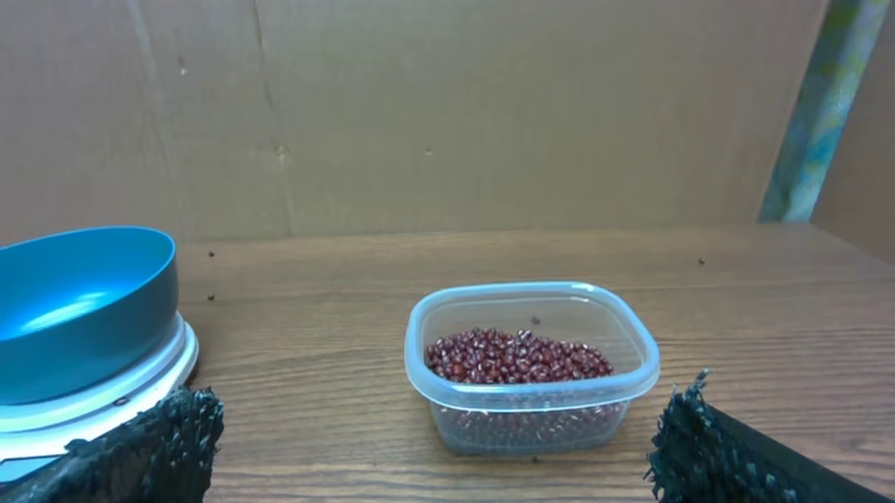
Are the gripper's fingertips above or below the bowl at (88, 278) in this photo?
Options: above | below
below

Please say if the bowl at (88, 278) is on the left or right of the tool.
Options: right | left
left

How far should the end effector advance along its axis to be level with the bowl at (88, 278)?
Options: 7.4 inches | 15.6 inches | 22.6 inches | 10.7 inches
10.7 inches

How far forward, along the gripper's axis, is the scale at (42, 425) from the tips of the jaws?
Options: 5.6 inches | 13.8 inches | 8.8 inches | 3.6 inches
5.6 inches

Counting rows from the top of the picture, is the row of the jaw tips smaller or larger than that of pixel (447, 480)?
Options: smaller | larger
smaller

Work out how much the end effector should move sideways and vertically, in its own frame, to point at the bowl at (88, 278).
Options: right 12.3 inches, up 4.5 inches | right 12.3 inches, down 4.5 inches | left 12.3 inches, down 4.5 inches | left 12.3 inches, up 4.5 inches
left 12.3 inches, down 4.5 inches

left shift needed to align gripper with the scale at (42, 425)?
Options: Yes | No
Yes

